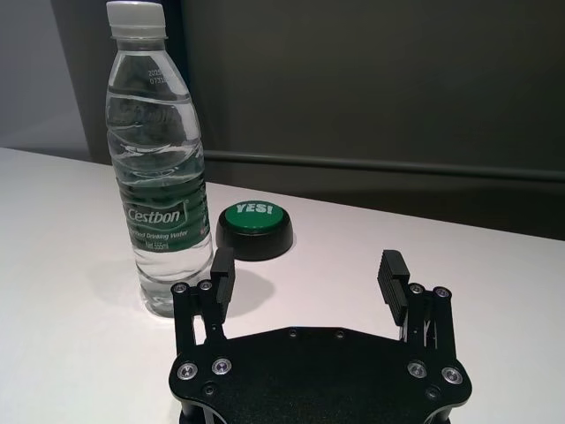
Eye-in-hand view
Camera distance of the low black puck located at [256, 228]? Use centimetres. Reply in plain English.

The image puts the low black puck located at [256, 228] at a depth of 36.0cm.

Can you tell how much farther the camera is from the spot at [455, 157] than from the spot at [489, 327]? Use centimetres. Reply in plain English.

Behind the spot at [489, 327], at a greater camera distance, sits the spot at [455, 157], by 58.0cm.

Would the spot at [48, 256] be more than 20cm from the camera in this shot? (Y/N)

Y

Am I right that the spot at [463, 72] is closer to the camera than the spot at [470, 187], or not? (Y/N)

Y

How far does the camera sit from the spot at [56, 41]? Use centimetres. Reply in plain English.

The z-distance from the camera to the spot at [56, 41] is 56.2cm.

